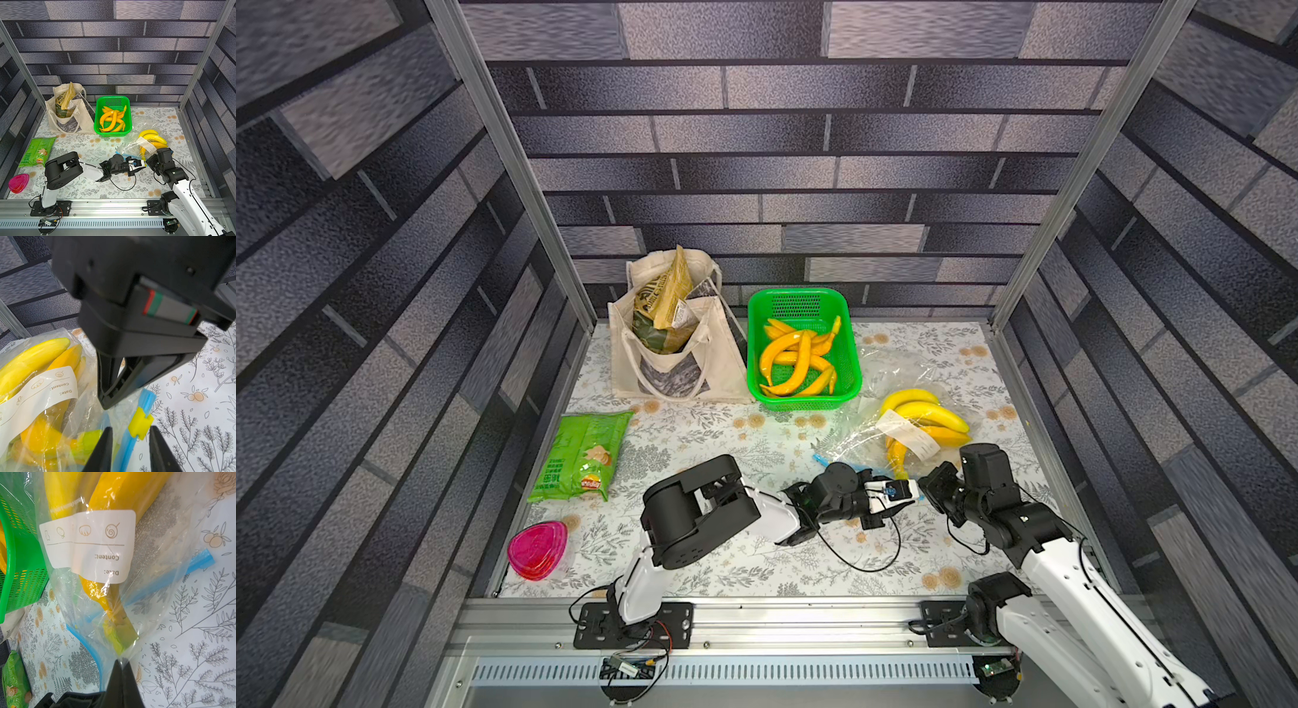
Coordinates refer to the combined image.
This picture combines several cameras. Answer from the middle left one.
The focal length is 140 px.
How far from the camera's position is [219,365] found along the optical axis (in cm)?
21.1

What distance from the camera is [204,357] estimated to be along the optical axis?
0.758ft

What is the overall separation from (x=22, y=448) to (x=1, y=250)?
541 mm

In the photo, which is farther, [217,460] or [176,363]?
[217,460]

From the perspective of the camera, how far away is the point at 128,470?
0.529 ft

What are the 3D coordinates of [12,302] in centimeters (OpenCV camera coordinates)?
(-39.2, -18.0, 57.1)

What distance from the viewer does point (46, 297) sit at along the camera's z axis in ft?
1.71

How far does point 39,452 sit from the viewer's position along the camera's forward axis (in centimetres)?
15.1

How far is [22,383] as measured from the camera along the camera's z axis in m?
0.20

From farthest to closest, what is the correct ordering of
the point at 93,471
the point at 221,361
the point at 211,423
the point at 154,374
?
1. the point at 221,361
2. the point at 211,423
3. the point at 154,374
4. the point at 93,471

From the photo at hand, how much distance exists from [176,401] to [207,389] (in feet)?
0.15

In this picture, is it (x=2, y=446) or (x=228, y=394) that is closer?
(x=2, y=446)

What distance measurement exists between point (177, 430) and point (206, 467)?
0.04 metres

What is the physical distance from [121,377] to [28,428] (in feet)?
0.42

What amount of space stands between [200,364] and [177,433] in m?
0.11

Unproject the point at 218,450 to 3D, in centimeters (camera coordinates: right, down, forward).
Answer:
(10.5, 9.4, 14.4)

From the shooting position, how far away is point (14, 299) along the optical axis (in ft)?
1.83

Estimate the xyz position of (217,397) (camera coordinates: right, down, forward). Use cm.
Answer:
(13.0, 5.3, 18.0)

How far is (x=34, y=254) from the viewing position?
0.44 m

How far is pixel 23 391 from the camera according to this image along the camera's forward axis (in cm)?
18.9

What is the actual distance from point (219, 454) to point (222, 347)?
157 millimetres

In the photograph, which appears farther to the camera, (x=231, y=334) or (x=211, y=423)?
(x=231, y=334)

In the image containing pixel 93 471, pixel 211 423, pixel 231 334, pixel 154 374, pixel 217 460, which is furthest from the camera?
pixel 231 334
